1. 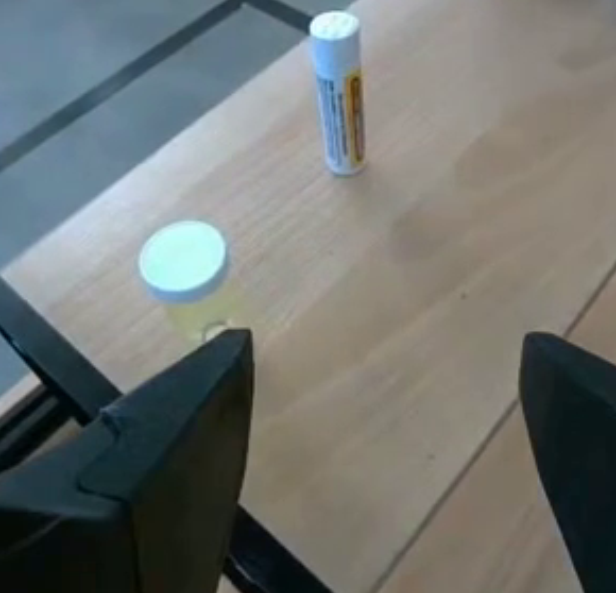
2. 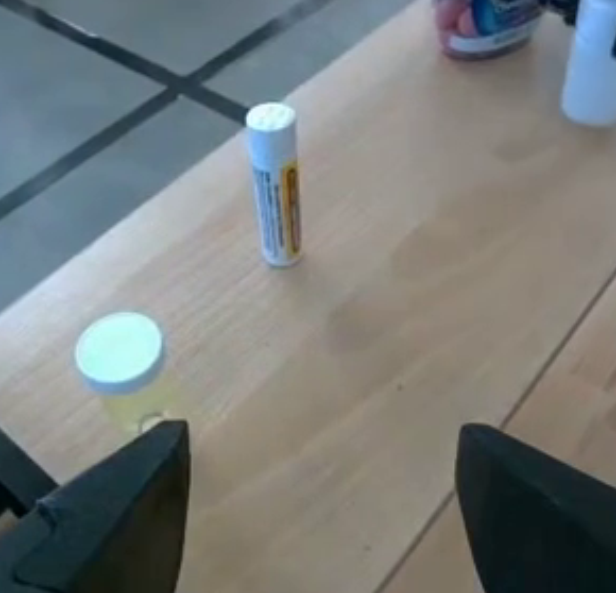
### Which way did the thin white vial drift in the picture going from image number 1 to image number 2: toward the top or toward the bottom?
toward the bottom

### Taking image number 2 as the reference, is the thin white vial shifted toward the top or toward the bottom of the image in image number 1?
toward the top

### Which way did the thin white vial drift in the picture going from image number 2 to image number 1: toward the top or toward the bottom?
toward the top

